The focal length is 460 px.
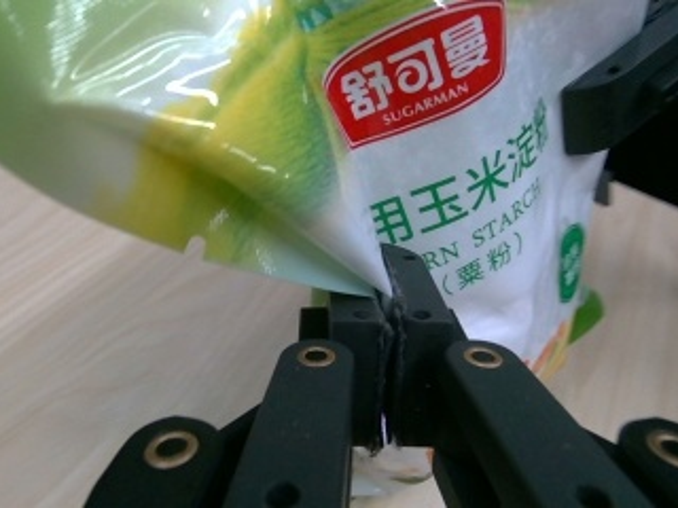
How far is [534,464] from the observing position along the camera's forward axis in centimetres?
5.1

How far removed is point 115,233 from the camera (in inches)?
9.34

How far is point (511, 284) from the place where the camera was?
12.1 cm

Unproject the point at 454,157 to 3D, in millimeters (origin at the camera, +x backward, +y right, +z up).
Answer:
(-106, 26, 22)

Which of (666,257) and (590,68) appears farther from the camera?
(666,257)

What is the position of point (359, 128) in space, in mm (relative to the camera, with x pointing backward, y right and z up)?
(-97, 4, 27)

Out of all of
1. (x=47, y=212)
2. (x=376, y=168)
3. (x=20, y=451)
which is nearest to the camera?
(x=376, y=168)

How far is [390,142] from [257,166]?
4.1cm

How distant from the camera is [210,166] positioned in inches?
2.70

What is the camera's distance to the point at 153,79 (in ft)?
0.205

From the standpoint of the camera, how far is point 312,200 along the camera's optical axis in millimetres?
77

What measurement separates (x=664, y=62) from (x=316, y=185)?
100mm

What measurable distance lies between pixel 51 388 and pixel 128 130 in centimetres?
16.3

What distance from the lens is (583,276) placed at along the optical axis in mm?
275

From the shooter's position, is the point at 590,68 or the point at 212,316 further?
the point at 212,316

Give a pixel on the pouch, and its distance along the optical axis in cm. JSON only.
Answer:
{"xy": [433, 159], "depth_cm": 10.5}

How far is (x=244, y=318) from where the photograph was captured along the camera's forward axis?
0.712 feet

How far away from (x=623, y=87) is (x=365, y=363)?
93 millimetres
